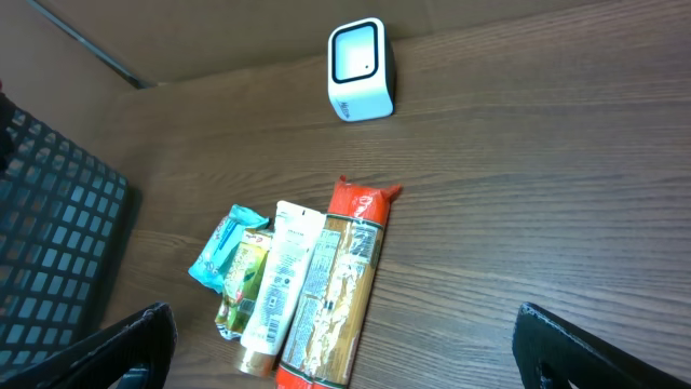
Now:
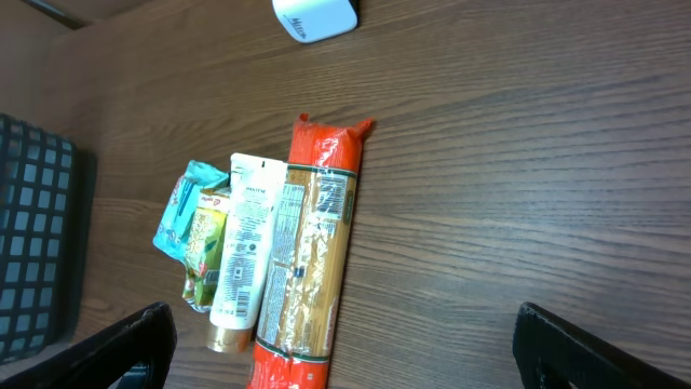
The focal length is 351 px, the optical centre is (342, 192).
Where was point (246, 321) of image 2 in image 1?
[273, 347]
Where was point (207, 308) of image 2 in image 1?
[236, 334]
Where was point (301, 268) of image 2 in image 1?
[331, 301]
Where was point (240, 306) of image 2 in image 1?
[270, 332]
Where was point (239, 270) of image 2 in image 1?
[273, 300]
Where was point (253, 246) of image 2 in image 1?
[287, 281]
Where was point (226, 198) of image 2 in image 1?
[268, 237]
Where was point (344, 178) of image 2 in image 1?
[375, 229]
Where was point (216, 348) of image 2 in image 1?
[243, 368]
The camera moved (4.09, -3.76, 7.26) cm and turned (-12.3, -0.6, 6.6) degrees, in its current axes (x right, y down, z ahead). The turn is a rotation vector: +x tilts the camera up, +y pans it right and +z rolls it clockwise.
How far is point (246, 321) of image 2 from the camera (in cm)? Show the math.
In image 1: (273, 347)
Lens distortion: small
Corrected for the turn = (273, 347) rotated by (12.3, 0.6, -6.6) degrees = (294, 270)
Parallax in y = 270 - 321 = -51 px
Pixels from centre = 270 - 192 = 78 px
Depth = (focal length * move down - pixels from centre * move ahead) / parallax = (351 * (-3.76) - 78 * 7.26) / (-51) = (-1319.76 - 566.28) / (-51) = -1886.04 / (-51) = 37.0 cm
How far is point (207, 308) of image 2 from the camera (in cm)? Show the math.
In image 1: (236, 334)
Lens distortion: small
Corrected for the turn = (236, 334) rotated by (12.3, 0.6, -6.6) degrees = (258, 262)
Parallax in x = 258 - 207 = 51 px
Pixels from centre = 258 - 342 = -84 px
Depth = (focal length * move right - pixels from centre * move ahead) / parallax = (351 * 4.09 - (-84) * 7.26) / 51 = (1435.59 - (-609.84)) / 51 = 2045.43 / 51 = 40.1 cm
